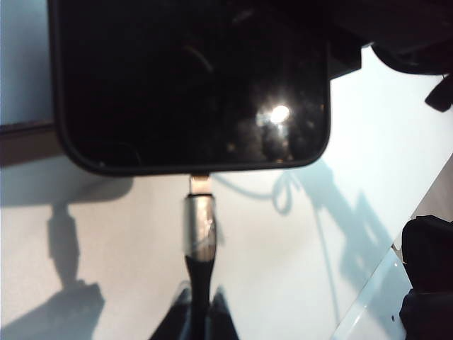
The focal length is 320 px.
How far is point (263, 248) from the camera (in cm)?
22.5
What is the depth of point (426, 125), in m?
0.64
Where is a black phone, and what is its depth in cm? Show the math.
Pixel: (170, 86)
Edge pixels: (53, 87), (328, 87)
Size in the image = 328 - 53 = 275 px
Real size ≈ 7.8 cm
Distance from the camera = focal length · real size / size in the image = 320 · 7.8 / 275 = 9.1 cm
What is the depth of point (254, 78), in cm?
9.3
